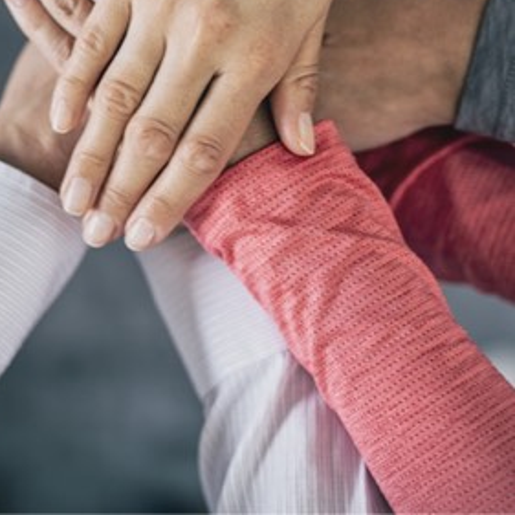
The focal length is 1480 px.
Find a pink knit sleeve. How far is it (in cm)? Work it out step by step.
Pixel: (453, 202)
Opposite edges: (409, 140), (512, 297)
Size in pixels = sqrt((512 - 409)^2 + (297 - 140)^2) = 188 px
True size ≈ 7.6 cm
Distance from the camera = focal length * true size / size in pixels = 1480 * 7.6 / 188 = 59.8 cm
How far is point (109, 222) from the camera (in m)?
0.55
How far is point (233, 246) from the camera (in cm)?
53.5
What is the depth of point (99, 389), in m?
0.86
